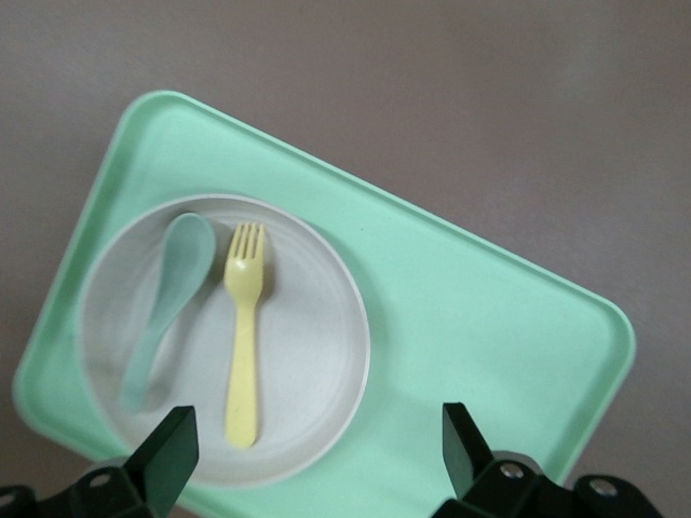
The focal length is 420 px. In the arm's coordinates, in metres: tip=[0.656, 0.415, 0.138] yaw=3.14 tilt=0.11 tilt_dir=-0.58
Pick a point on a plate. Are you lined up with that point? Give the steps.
Plate: at (313, 329)
Where the gripper would land: (348, 336)
Error right in the image ≈ -0.024 m
Error up in the image ≈ 0.004 m
Image right, in the arm's axes = (cos(yaw), sin(yaw)) = (cos(3.14), sin(3.14)) = (-1.000, 0.002)
Image up, in the arm's axes = (-sin(yaw), cos(yaw)) = (-0.002, -1.000)
Move = error right * image right + error up * image up = -0.024 * (-1.000, 0.002) + 0.004 * (-0.002, -1.000) = (0.024, -0.004) m
New position = tip + move = (0.656, 0.415) + (0.024, -0.004) = (0.680, 0.411) m
Length of the move = sqrt(0.024^2 + (-0.004)^2) = 0.024 m
Lined up (within 0.02 m)? 0.024 >= 0.02, so no
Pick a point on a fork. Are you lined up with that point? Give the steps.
Fork: at (243, 277)
Where the gripper would land: (348, 336)
Error right in the image ≈ -0.067 m
Error up in the image ≈ 0.043 m
Image right, in the arm's axes = (cos(yaw), sin(yaw)) = (cos(3.14), sin(3.14)) = (-1.000, 0.002)
Image up, in the arm's axes = (-sin(yaw), cos(yaw)) = (-0.002, -1.000)
Move = error right * image right + error up * image up = -0.067 * (-1.000, 0.002) + 0.043 * (-0.002, -1.000) = (0.067, -0.043) m
New position = tip + move = (0.656, 0.415) + (0.067, -0.043) = (0.723, 0.372) m
Length of the move = sqrt(0.067^2 + (-0.043)^2) = 0.080 m
Lined up (within 0.02 m)? 0.080 >= 0.02, so no
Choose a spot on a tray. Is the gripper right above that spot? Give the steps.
Tray: at (476, 326)
Where the gripper would land: (348, 336)
Error right in the image ≈ 0.089 m
Error up in the image ≈ 0.006 m
Image right, in the arm's axes = (cos(yaw), sin(yaw)) = (cos(3.14), sin(3.14)) = (-1.000, 0.002)
Image up, in the arm's axes = (-sin(yaw), cos(yaw)) = (-0.002, -1.000)
Move = error right * image right + error up * image up = 0.089 * (-1.000, 0.002) + 0.006 * (-0.002, -1.000) = (-0.089, -0.006) m
New position = tip + move = (0.656, 0.415) + (-0.089, -0.006) = (0.567, 0.409) m
Length of the move = sqrt((-0.089)^2 + (-0.006)^2) = 0.089 m
Lined up (within 0.02 m)? 0.089 >= 0.02, so no
